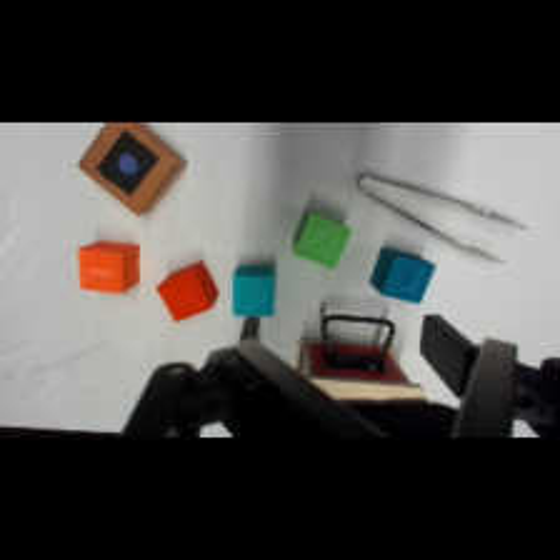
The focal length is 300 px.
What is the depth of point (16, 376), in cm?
48.3
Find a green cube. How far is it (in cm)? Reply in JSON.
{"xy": [321, 236], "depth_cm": 37.7}
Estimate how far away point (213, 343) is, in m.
0.475
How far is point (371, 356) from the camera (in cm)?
42.5
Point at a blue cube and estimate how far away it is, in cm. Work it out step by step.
Pixel: (401, 273)
Endpoints: (394, 296), (409, 253)
Apparent size = √((409 − 394)² + (296 − 253)²) = 46 px
Actual size ≈ 5.8 cm
Distance = focal length × actual size / apparent size = 300 × 5.8 / 46 = 37.8 cm
